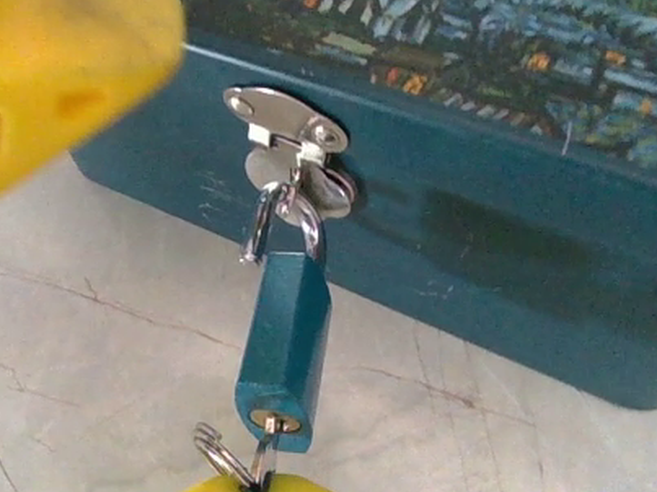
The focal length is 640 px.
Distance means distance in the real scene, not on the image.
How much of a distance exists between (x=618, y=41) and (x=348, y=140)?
40 mm

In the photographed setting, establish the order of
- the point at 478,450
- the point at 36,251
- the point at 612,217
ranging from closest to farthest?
the point at 612,217
the point at 478,450
the point at 36,251

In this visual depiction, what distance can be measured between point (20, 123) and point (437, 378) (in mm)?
110

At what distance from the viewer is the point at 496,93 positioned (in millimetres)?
93

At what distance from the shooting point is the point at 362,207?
0.396 feet

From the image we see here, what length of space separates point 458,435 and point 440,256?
44mm

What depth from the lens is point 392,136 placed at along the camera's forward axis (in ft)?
0.32

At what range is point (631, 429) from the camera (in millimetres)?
143

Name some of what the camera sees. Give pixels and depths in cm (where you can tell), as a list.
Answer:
- wire ring (212, 452)
- hasp (287, 129): 10.6 cm
- small blue padlock (284, 351): 9.4 cm
- night-sky box (515, 93): 9.3 cm
- key (266, 455): 9.9 cm

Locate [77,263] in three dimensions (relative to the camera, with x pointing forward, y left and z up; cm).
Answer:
(16.8, 6.9, -0.5)

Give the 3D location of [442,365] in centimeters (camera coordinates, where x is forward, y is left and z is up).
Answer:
(15.1, -2.6, -2.8)

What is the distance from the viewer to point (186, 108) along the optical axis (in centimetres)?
11.9

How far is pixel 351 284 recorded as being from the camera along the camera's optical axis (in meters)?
0.15

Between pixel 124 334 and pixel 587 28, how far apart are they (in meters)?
0.12

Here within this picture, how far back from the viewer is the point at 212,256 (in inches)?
6.61

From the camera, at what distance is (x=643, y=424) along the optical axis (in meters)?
0.14

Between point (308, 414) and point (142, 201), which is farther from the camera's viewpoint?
point (142, 201)

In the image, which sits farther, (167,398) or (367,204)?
(167,398)
